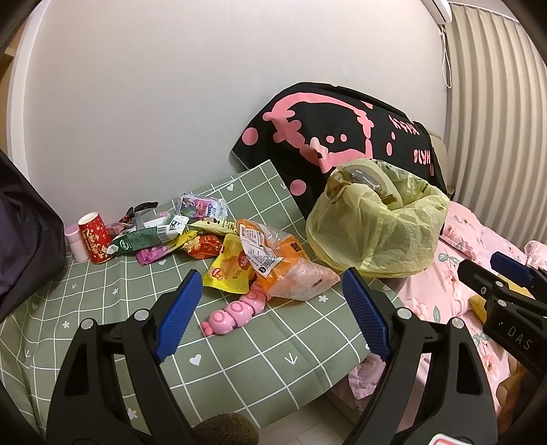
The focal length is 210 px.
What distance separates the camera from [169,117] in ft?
1.181

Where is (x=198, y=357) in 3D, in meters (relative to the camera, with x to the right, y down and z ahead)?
(-0.081, 0.154, 0.188)

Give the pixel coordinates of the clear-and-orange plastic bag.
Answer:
[283, 270]

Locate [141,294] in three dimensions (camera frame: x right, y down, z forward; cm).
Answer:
(-19.6, 11.3, 25.9)

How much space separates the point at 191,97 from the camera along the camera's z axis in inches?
14.33

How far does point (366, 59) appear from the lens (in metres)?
0.554

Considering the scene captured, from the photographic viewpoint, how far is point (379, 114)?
57.8 centimetres

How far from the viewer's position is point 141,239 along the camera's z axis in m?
0.317

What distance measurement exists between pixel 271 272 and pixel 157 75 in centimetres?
42.5

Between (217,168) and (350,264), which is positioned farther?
(217,168)

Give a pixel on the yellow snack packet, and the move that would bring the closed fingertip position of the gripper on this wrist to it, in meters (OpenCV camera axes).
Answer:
(227, 270), offset (-0.063, 0.038, 0.160)

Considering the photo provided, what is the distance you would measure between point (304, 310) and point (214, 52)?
0.518 meters

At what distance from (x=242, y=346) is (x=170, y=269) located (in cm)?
18.4

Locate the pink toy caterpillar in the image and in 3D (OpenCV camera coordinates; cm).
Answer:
(236, 313), at (-4.0, 11.0, 22.5)

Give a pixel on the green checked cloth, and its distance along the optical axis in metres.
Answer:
[239, 359], 0.191 metres

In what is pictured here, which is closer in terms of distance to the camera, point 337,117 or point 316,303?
point 316,303

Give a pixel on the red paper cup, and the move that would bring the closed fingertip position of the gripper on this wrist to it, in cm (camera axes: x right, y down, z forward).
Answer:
[93, 236], offset (-32.4, -0.4, 15.1)

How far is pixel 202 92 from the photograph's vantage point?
372 mm

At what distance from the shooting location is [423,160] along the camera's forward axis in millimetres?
738

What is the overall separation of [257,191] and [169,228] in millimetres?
189

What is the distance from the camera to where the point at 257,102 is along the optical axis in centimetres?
44.5

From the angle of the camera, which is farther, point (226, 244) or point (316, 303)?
point (226, 244)
